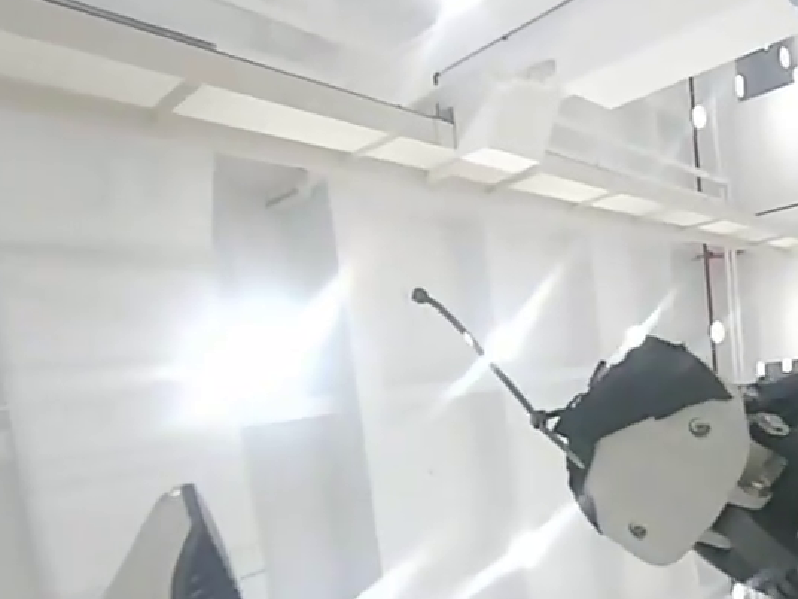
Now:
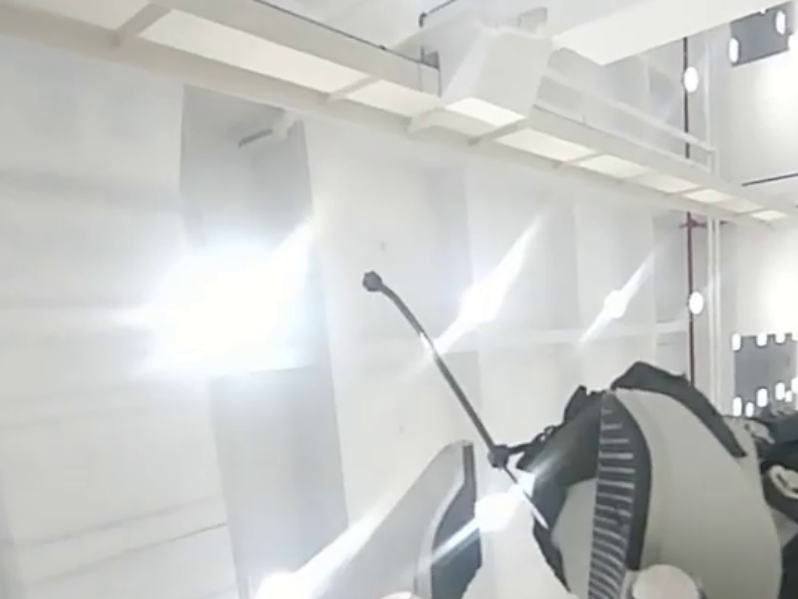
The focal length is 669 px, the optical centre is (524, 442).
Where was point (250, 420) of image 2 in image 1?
[283, 468]
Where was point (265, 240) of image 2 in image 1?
[295, 294]
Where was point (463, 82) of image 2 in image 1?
[478, 134]
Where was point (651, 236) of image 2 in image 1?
[669, 269]
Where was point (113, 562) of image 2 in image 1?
out of view
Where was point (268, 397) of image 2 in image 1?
[300, 444]
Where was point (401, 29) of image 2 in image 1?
[416, 88]
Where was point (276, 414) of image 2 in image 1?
[307, 461]
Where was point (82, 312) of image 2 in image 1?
[123, 371]
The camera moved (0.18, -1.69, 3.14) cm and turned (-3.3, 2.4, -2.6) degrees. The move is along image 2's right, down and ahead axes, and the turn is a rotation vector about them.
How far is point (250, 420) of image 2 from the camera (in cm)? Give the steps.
Match in image 1: (283, 468)
Lens distortion: small
With the camera's turn undone = (283, 468) rotated by (3.3, -2.4, 2.6) degrees = (251, 418)
Disparity in y = 418 − 420 = -2 px, too small to triangulate
Depth ≈ 541.4 cm
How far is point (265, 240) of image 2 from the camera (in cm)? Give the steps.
Match in image 1: (295, 294)
Lens distortion: small
With the camera's turn undone = (295, 294) rotated by (3.3, -2.4, 2.6) degrees = (268, 239)
Disparity in x = 268 − 265 = 3 px, too small to triangulate
Depth ≈ 542.7 cm
